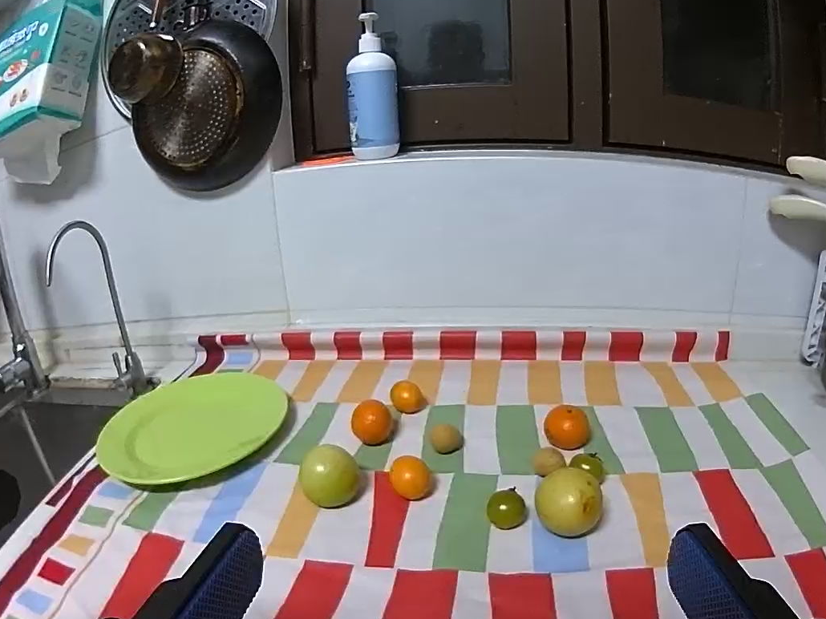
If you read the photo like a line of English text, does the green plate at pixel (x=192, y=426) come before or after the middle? before
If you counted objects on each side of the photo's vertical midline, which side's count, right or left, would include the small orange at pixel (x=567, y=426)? right
